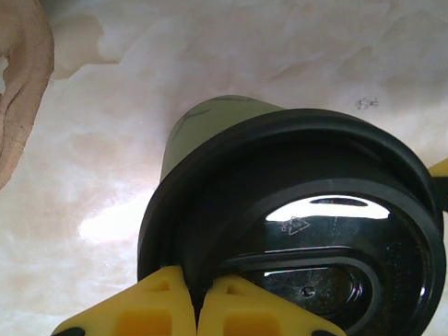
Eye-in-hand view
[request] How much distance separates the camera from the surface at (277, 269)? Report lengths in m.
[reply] It's about 0.091 metres away.
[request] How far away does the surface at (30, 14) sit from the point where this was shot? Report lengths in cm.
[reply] I'd estimate 12.3 centimetres.
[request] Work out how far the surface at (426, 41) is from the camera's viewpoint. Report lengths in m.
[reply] Depth: 0.205 metres.
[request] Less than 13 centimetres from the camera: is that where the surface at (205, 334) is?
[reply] yep
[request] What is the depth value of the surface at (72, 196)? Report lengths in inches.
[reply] I'd estimate 7.7 inches.
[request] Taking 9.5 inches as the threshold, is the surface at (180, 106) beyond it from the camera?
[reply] nope
